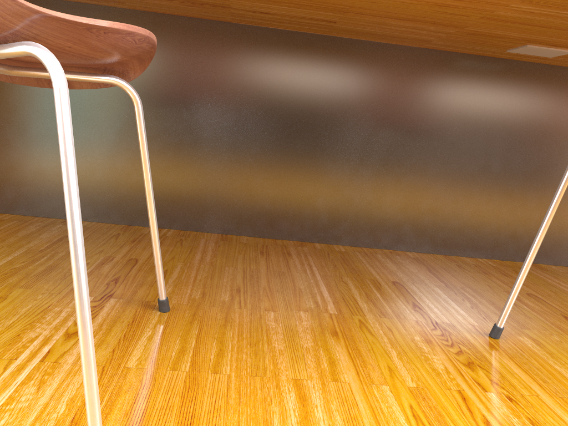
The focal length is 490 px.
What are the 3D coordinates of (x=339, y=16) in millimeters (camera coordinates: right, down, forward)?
(118, -421, 1053)

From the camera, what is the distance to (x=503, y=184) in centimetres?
139

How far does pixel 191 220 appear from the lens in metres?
1.35

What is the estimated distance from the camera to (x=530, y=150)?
1.38 meters

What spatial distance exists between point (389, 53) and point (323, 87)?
0.19m

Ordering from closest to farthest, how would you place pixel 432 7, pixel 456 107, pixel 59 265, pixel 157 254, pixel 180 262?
pixel 157 254
pixel 432 7
pixel 59 265
pixel 180 262
pixel 456 107

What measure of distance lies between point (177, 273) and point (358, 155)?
24.3 inches

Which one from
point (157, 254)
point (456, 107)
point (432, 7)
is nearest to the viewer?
point (157, 254)

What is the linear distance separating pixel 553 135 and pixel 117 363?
1287 millimetres

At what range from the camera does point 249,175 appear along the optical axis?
134cm

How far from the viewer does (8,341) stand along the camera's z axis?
2.12 feet

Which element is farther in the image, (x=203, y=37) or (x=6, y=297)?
(x=203, y=37)

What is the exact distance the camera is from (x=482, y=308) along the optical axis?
99cm

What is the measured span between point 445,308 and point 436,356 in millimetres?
237

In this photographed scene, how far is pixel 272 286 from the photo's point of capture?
980 millimetres

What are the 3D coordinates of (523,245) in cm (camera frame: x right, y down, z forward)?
(70, 9, 143)

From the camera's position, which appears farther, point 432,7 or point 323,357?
point 432,7

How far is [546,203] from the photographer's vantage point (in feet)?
4.63

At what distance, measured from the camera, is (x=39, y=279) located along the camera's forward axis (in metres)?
0.87

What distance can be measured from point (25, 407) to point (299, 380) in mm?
313

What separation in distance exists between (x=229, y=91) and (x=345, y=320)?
0.72 m

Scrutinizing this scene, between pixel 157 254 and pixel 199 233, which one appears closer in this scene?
pixel 157 254

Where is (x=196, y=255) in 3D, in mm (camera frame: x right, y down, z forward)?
(-202, 98, 1132)
